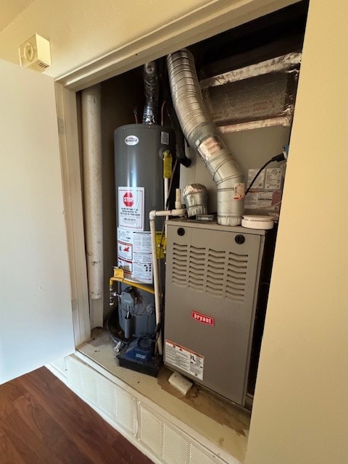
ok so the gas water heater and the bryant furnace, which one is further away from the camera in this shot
gas water heater

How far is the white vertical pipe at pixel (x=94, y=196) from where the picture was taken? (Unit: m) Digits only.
1.76

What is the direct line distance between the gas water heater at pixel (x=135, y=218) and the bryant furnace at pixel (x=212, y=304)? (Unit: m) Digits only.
0.74

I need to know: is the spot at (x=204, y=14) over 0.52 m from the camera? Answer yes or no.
yes

